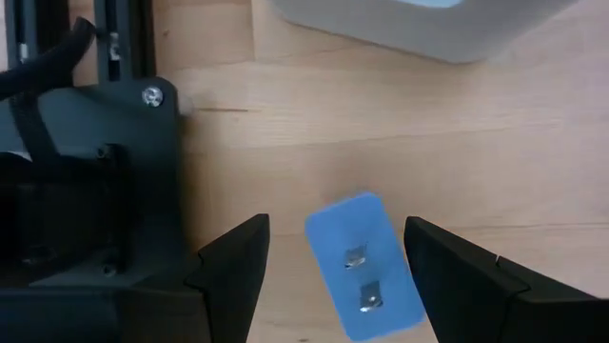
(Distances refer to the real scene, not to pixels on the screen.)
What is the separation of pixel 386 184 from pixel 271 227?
2.45 inches

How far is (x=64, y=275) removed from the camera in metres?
0.132

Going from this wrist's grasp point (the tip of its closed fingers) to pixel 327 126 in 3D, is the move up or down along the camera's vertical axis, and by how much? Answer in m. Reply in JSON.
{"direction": "up", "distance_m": 0.043}

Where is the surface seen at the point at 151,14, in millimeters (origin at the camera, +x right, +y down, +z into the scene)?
(-84, -86, 165)

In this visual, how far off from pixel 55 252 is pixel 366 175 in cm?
12.9

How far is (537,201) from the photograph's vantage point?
0.142m

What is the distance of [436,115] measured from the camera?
5.85 inches

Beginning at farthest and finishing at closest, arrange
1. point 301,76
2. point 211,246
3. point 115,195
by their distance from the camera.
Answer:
point 301,76 → point 115,195 → point 211,246

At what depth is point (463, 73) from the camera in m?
0.147

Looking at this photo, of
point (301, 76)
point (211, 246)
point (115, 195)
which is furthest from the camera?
point (301, 76)

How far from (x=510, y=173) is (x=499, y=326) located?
0.106 m

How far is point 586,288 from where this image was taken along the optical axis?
0.458 feet

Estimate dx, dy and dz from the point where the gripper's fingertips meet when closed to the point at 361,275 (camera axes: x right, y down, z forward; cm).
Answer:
(1.0, 1.9, 0.7)

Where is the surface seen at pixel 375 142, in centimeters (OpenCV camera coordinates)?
(3.4, -1.6, 15.2)

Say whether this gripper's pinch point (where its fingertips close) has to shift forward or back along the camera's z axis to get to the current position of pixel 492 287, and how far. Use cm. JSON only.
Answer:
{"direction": "back", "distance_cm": 4.8}

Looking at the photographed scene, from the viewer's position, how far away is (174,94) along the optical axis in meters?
0.142

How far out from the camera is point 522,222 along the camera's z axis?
0.143 meters

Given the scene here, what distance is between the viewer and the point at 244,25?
0.162m

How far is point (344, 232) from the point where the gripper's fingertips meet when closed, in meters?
0.011

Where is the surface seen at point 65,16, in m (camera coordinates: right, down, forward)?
(-0.130, -0.085, 0.163)

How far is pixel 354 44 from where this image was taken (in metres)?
0.154

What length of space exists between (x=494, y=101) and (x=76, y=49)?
0.196 meters

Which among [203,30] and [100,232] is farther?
[203,30]

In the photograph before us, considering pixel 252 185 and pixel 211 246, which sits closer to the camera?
pixel 211 246

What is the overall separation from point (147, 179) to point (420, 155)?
0.131 metres

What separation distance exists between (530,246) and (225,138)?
0.158 metres

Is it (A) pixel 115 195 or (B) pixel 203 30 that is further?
(B) pixel 203 30
